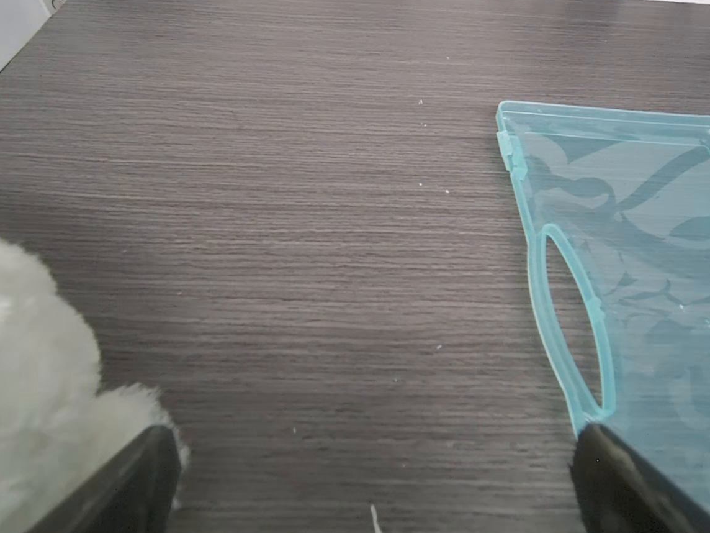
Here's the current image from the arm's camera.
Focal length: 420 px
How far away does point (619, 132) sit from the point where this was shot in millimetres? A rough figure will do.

254 mm.

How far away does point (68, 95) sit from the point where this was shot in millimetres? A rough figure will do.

256 mm.

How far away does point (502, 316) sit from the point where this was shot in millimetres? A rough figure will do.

185 mm.

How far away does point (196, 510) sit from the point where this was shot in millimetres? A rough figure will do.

142 mm.

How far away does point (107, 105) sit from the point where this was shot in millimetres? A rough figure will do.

251 mm.

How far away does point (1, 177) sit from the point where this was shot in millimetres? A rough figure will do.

214 mm.

